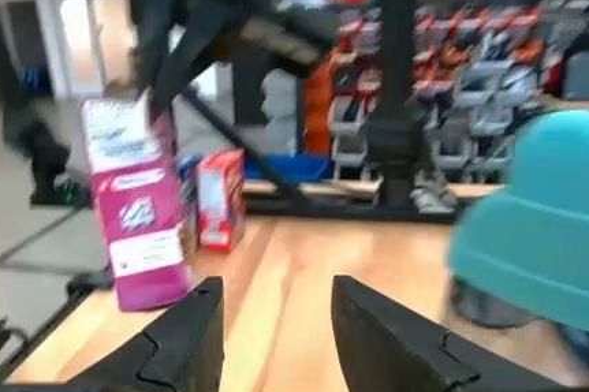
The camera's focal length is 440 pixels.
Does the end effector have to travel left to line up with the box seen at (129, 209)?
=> Yes
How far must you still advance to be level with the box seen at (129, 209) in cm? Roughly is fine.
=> Roughly 13 cm
